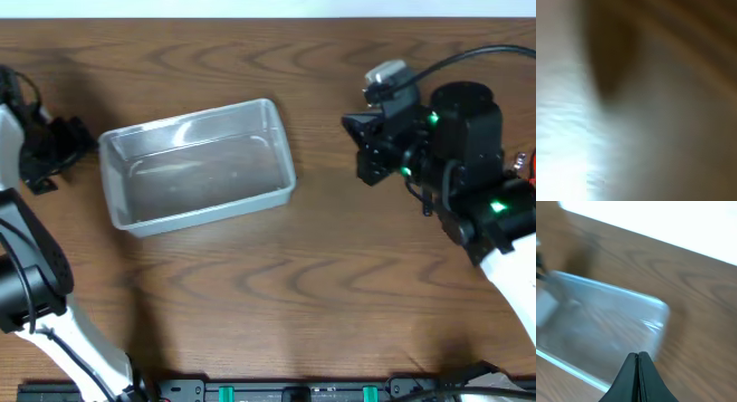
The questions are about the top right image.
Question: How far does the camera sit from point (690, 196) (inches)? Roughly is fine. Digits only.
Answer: 6

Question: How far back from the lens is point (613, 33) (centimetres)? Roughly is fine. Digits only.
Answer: 14

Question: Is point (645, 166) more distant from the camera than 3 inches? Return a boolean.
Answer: True

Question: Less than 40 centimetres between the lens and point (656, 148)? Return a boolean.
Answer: True

